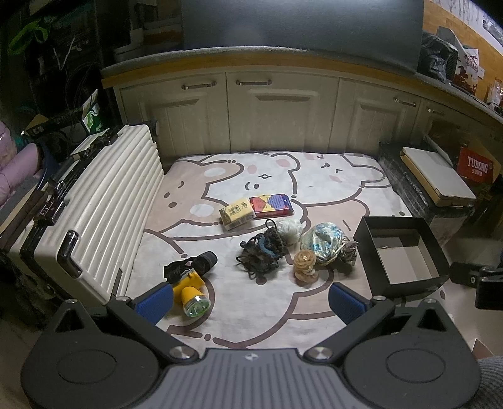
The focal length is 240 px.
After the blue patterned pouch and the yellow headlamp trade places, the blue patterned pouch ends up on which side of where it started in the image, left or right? left
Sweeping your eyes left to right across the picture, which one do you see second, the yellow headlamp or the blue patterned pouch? the blue patterned pouch
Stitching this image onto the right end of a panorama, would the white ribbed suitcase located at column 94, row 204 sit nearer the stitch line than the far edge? yes
